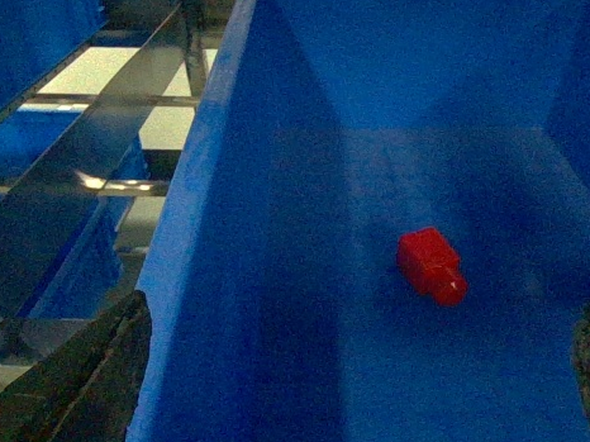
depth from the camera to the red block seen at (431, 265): 368 millimeters
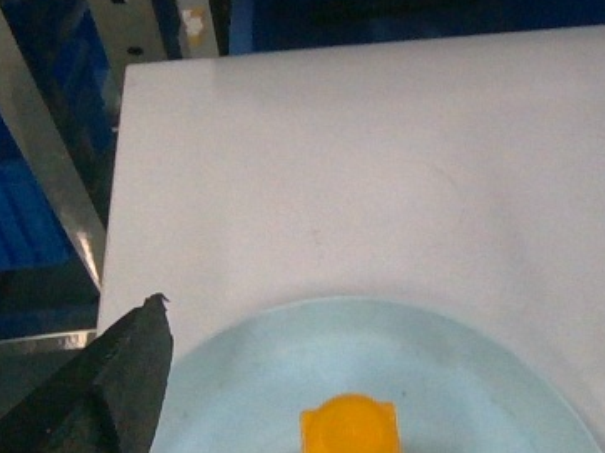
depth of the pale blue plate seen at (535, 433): 247 millimeters
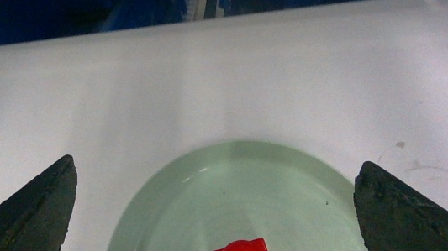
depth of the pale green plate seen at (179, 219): 253 millimeters
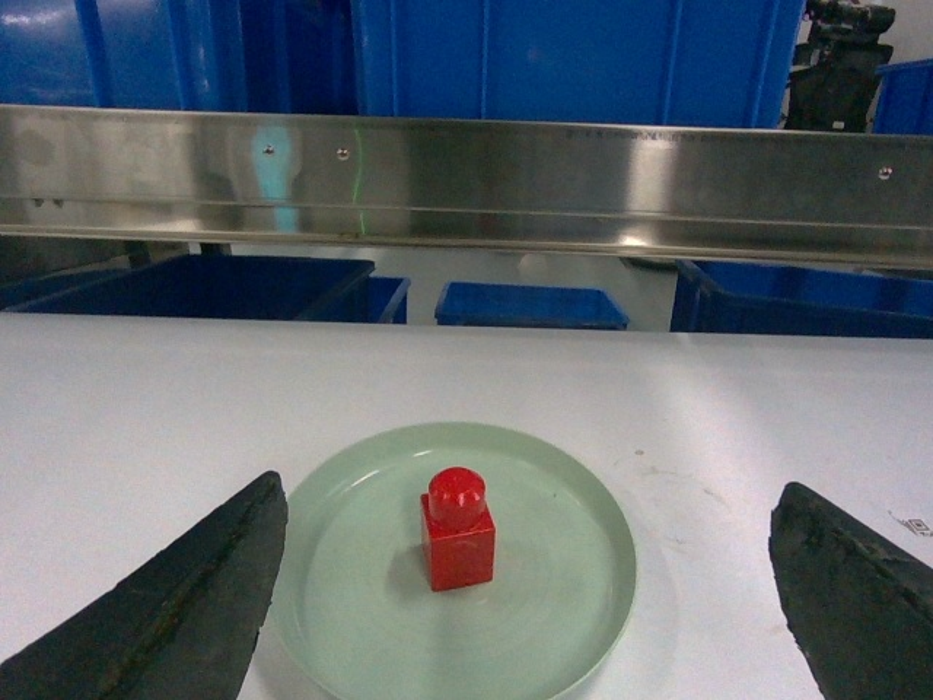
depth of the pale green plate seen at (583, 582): 296 millimeters
